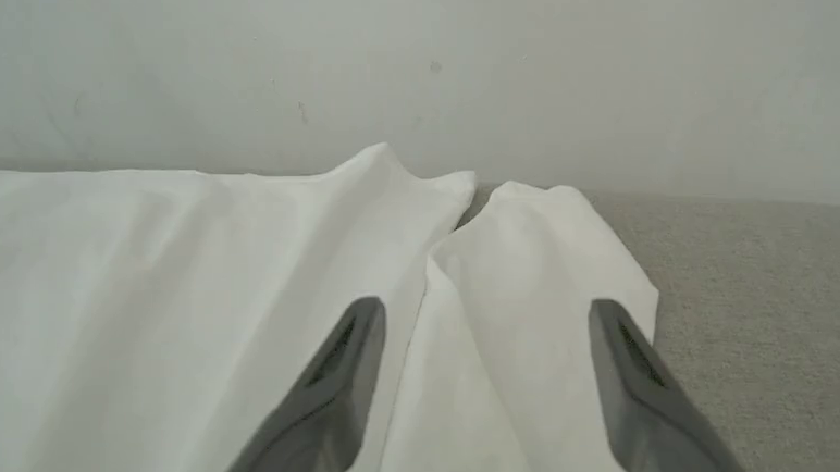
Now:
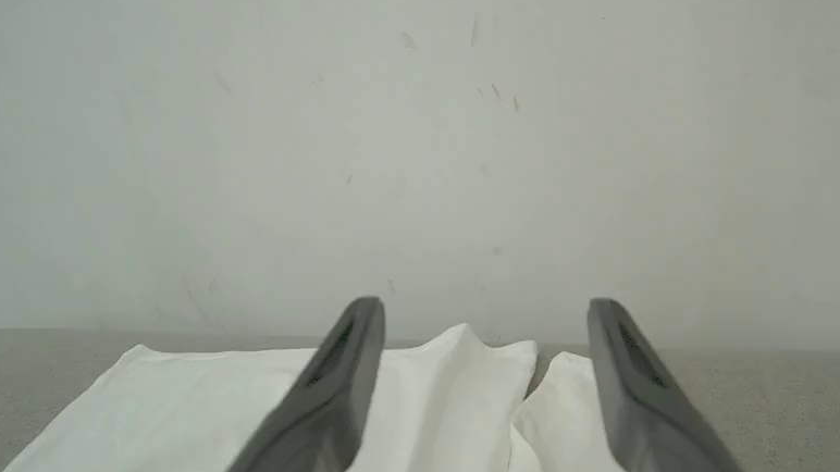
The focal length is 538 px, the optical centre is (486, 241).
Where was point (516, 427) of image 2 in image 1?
[436, 261]
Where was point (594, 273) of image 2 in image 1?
[555, 103]
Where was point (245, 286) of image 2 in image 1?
[117, 105]
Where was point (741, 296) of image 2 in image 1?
[726, 140]
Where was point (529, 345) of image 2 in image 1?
[467, 175]
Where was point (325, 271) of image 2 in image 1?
[218, 87]
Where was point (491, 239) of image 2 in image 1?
[428, 51]
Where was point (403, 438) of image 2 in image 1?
[276, 270]
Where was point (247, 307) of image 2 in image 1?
[124, 133]
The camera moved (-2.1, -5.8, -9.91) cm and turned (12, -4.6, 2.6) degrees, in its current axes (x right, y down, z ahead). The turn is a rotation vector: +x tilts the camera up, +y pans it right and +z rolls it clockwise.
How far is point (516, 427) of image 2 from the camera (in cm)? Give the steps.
In image 1: (436, 261)
Lens distortion: small
Corrected for the turn = (436, 261) rotated by (-12, 4.6, -2.6) degrees = (482, 377)
Parallax in y = 377 - 427 = -50 px
Pixels from centre = 377 - 241 = 136 px
Depth = (focal length * move down - pixels from centre * move ahead) / parallax = (538 * (-5.8) - 136 * (-9.91)) / (-50) = (-3120.4 - (-1347.76)) / (-50) = -1772.64 / (-50) = 35.5 cm
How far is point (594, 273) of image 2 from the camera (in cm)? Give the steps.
In image 1: (555, 103)
Lens distortion: small
Corrected for the turn = (555, 103) rotated by (-12, 4.6, -2.6) degrees = (593, 214)
Parallax in y = 214 - 273 = -59 px
Pixels from centre = 214 - 241 = -27 px
Depth = (focal length * move down - pixels from centre * move ahead) / parallax = (538 * (-5.8) - (-27) * (-9.91)) / (-59) = (-3120.4 - 267.57) / (-59) = -3387.97 / (-59) = 57.4 cm
